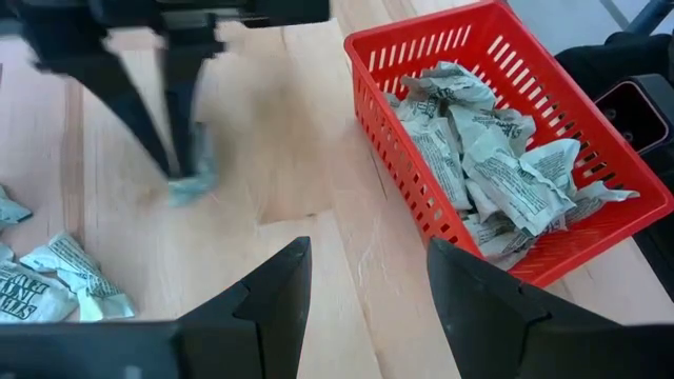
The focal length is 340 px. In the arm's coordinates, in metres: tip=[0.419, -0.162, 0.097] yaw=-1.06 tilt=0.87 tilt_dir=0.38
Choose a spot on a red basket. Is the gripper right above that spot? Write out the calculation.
Red basket: pixel (476, 36)
Spot straight below the gripper: (336, 302)
Gap right in the picture ≈ 0.083 m
Gap up in the picture ≈ 0.158 m
Picture right, in the arm's axes = (cos(yaw), sin(yaw)) = (cos(-1.06), sin(-1.06)) = (0.489, -0.872)
Picture up, in the arm's axes = (-sin(yaw), cos(yaw)) = (0.872, 0.489)
Move = gap right × picture right + gap up × picture up = 0.083 × (0.489, -0.872) + 0.158 × (0.872, 0.489) = (0.178, 0.005) m
Target = tip + move = (0.419, -0.162) + (0.178, 0.005) = (0.597, -0.157) m
Distance to move = √(0.178² + 0.005²) = 0.178 m
Lined up (within 0.02 m)? 0.178 ≥ 0.02, so no
